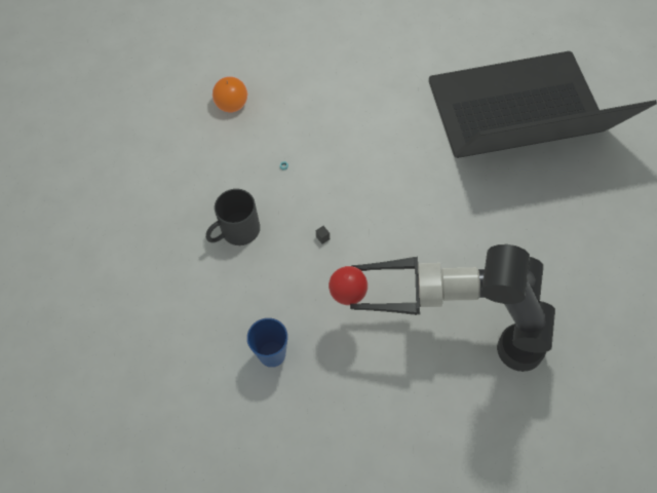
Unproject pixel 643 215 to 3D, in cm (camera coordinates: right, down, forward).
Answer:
(61.1, -6.1, 143.3)

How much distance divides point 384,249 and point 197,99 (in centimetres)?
55.9

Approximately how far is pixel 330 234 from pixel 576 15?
2.644ft

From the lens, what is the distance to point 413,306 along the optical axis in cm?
119.7

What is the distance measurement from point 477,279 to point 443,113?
0.495 m

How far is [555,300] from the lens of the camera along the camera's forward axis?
1.354 meters

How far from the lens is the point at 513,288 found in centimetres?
103.1

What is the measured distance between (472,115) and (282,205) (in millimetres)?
450

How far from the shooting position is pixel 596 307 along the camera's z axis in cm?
134.5

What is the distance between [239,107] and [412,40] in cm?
43.5

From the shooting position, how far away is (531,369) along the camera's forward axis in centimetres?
128.2

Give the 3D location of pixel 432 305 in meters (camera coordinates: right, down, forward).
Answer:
(0.172, 0.098, 1.202)

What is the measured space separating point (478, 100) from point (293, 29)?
0.470m

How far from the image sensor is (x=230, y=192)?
4.558ft

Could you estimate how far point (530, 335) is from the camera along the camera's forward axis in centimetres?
117.0

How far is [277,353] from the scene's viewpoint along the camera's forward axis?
1.225 metres

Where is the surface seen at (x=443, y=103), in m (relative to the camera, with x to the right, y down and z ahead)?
(0.248, -0.308, 1.561)

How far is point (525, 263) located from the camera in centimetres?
105.6
